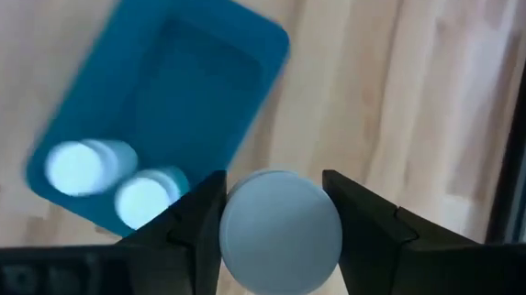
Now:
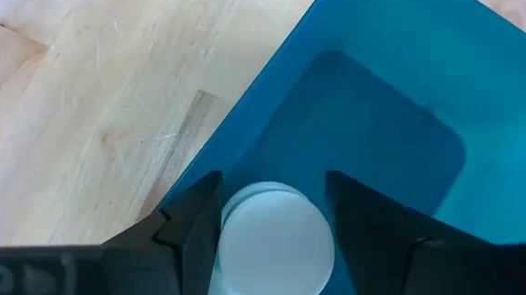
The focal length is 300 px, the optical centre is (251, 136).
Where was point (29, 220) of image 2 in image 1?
[7, 146]
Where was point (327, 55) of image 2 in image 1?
[171, 20]
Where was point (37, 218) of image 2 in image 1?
[11, 145]
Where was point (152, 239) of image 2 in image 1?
on the gripper
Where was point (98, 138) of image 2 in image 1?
[38, 93]
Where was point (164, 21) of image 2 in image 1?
[65, 13]
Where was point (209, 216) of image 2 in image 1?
on the gripper
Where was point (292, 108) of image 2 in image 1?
[153, 57]
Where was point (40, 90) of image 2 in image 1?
out of view
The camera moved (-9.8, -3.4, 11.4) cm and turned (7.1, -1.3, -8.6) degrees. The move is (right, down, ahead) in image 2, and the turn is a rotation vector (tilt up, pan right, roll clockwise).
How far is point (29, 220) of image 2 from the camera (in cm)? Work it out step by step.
Match in image 1: (7, 146)
Lens distortion: small
Without the rotation = (7, 146) rotated by (-7.1, 1.3, 8.6) degrees = (16, 147)
Parallax in y = 147 − 220 = -73 px
Pixels from centre = 147 − 136 = 11 px
Depth = (focal length × move down − pixels from centre × move ahead) ÷ parallax = (300 × (-3.4) − 11 × 11.4) ÷ (-73) = (-1020 − 125.4) ÷ (-73) = -1145.4 ÷ (-73) = 15.7 cm
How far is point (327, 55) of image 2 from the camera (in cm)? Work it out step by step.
Match in image 1: (171, 20)
Lens distortion: small
Without the rotation = (171, 20) rotated by (-7.1, 1.3, 8.6) degrees = (196, 52)
Parallax in x = 196 − 327 = -131 px
Pixels from centre = 196 − 251 = -55 px
Depth = (focal length × move right − pixels from centre × move ahead) ÷ parallax = (300 × (-9.8) − (-55) × 11.4) ÷ (-131) = (-2940 − (-627)) ÷ (-131) = -2313 ÷ (-131) = 17.7 cm
